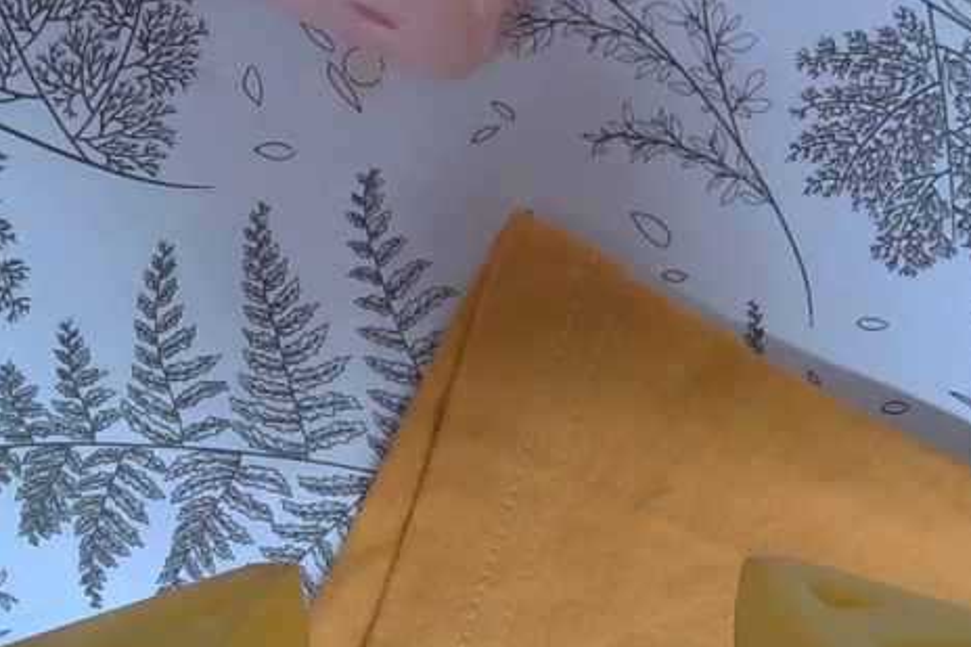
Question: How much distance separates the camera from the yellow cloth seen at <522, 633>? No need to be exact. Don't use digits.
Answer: Fourteen centimetres.

